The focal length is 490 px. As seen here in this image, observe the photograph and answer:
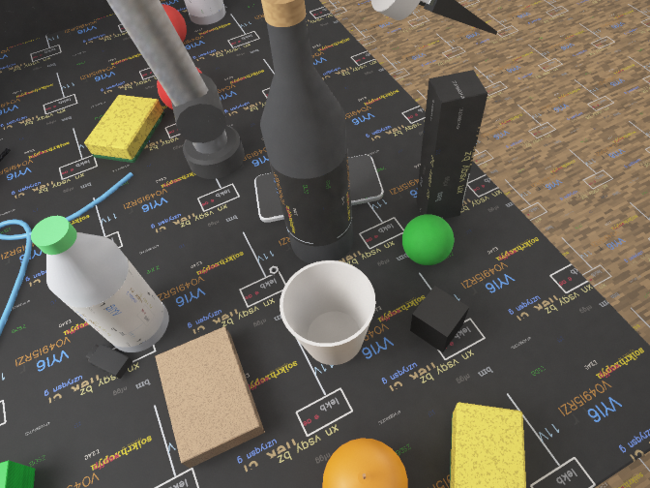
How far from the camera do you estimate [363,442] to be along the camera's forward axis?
404 millimetres

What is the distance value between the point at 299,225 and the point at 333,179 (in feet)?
0.245

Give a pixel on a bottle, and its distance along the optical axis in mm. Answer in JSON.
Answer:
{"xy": [101, 285], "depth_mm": 428}

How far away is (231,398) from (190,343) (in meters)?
0.075

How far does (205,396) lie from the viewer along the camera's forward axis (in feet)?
1.530

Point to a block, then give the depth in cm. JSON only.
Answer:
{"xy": [438, 319], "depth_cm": 47.3}

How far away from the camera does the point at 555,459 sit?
43.1 cm

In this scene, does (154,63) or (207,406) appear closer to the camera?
(207,406)

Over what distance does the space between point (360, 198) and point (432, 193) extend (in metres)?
0.101

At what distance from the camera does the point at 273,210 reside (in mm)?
609

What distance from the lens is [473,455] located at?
40.3 cm

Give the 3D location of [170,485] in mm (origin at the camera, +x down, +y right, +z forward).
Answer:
(220, -141, 449)

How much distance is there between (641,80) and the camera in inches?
67.04

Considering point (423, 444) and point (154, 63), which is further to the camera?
point (154, 63)

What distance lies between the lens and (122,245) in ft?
1.999

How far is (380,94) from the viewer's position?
2.382ft

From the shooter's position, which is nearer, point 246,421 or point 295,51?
point 295,51

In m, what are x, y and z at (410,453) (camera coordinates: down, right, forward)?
(0.192, 0.078, 0.445)

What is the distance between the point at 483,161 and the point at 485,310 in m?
1.145

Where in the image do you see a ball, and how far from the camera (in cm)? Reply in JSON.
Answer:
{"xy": [428, 239], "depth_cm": 51.2}
